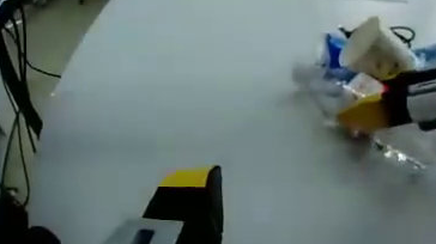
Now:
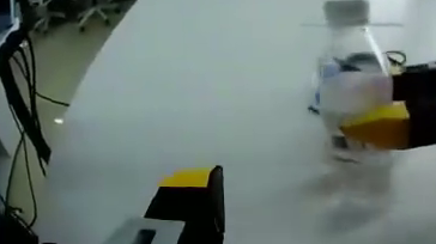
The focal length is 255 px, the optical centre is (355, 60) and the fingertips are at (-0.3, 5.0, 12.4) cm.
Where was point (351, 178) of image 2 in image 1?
[350, 159]
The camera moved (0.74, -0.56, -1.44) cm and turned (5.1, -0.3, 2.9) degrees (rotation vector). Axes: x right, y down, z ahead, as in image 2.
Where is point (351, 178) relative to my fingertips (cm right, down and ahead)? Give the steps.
In image 1: (350, 159)
Lens distortion: too large to triangulate
Depth ≈ 24.4 cm
Right of the camera ≈ -0.4 cm
Down from the camera ≈ 12.2 cm
From the fingertips = (right, down, depth) - fingertips = (-0.4, 12.2, 24.4) - (-0.3, 5.0, 12.4) = (-0.1, 7.2, 12.0) cm
If I closed now, would that point be between the fingertips? no
